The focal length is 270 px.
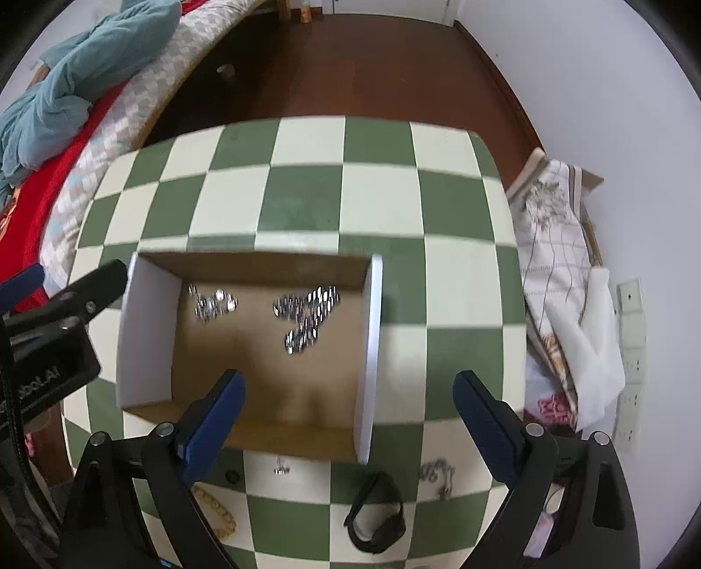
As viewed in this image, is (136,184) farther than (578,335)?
No

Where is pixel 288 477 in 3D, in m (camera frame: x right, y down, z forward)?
(-0.052, 0.154, 0.189)

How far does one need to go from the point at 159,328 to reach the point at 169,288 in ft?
0.122

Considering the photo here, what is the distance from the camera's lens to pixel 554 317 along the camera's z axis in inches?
17.65

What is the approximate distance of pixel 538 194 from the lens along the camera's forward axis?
458 mm

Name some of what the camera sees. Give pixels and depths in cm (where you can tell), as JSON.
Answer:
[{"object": "beaded gold bracelet", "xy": [217, 510]}, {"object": "small silver earring", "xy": [281, 468], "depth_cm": 19.1}, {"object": "larger chain", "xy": [309, 313]}, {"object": "black band", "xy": [377, 514]}, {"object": "silver chain", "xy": [442, 465]}, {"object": "green-and-cream checkered table", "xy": [307, 201], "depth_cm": 24.0}]

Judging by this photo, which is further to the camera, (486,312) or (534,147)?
(534,147)

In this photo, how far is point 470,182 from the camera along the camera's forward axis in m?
0.249

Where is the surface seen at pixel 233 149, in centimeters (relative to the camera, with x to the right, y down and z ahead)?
(-13.2, -17.1, 25.6)

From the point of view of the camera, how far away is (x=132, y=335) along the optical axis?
15.2cm

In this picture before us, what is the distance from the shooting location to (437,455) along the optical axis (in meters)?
0.194

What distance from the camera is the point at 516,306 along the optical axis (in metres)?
0.222

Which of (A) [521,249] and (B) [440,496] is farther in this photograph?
(A) [521,249]

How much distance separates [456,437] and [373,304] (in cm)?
15.0

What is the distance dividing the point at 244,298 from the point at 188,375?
0.296 ft

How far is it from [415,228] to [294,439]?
0.200 metres

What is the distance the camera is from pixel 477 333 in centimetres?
21.6

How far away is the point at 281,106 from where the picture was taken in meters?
0.836
